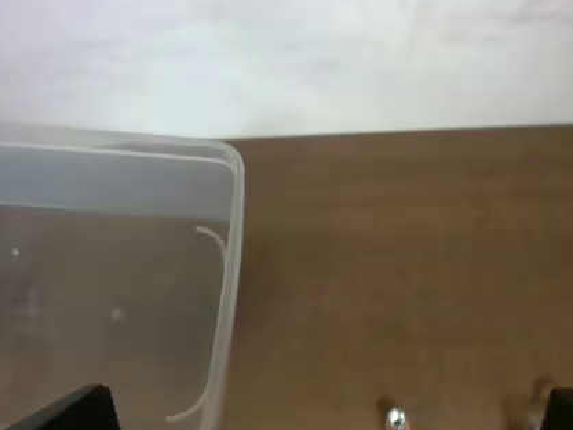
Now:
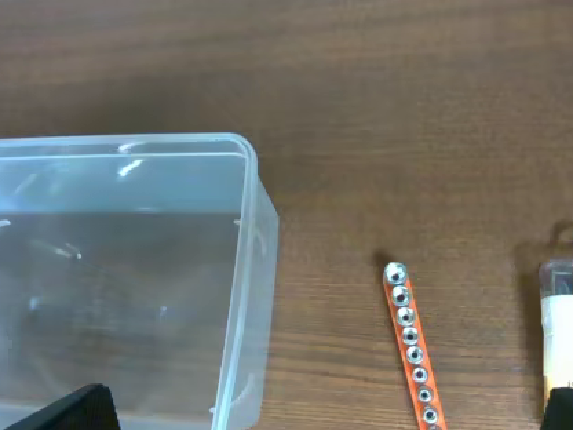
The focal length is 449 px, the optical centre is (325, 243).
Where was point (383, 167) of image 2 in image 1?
[387, 320]
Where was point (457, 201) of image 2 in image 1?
[451, 355]
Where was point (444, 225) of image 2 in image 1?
[439, 375]
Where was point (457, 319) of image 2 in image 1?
out of view
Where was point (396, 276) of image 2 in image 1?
[397, 422]
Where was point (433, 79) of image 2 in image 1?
[429, 247]
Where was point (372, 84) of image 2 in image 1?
[379, 249]
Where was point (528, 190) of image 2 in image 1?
[511, 348]
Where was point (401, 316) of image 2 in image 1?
out of view
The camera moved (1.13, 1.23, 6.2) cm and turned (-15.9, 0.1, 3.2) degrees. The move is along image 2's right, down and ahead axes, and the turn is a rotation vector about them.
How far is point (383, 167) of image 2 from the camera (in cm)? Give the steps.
Match in image 1: (387, 320)
Lens distortion: small
Corrected for the turn = (387, 320) rotated by (15.9, -0.1, -3.2) degrees = (386, 191)
Disparity in y = 191 − 167 = 24 px
Pixels from centre = 191 − 243 = -52 px
Depth = (focal length × move down − pixels from centre × move ahead) / disparity = (449 × 1.23 − (-52) × 6.2) / 24 = (552.27 − (-322.4)) / 24 = 874.67 / 24 = 36.4 cm
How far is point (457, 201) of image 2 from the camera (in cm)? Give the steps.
Match in image 1: (451, 355)
Lens distortion: small
Corrected for the turn = (451, 355) rotated by (15.9, -0.1, -3.2) degrees = (449, 221)
Disparity in y = 221 − 201 = 20 px
Pixels from centre = 221 − 243 = -22 px
Depth = (focal length × move down − pixels from centre × move ahead) / disparity = (449 × 1.23 − (-22) × 6.2) / 20 = (552.27 − (-136.4)) / 20 = 688.67 / 20 = 34.4 cm
